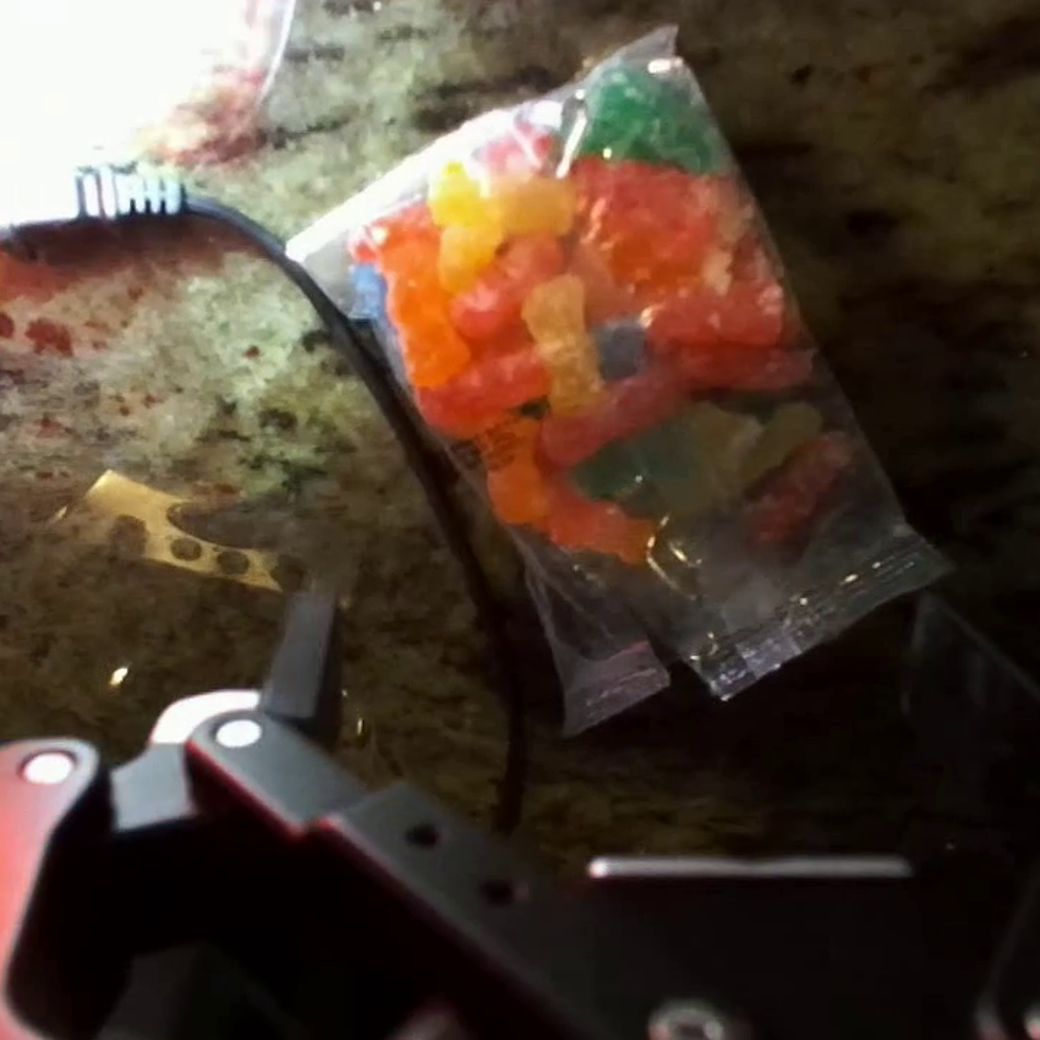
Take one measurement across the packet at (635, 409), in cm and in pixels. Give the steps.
True size ≈ 13.7 cm
Edge pixels: (471, 122), (781, 665)
Apparent size = √((781 − 471)² + (665 − 122)²) = 625 px
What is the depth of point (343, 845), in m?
0.09
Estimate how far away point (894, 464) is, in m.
0.25
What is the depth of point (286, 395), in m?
0.25
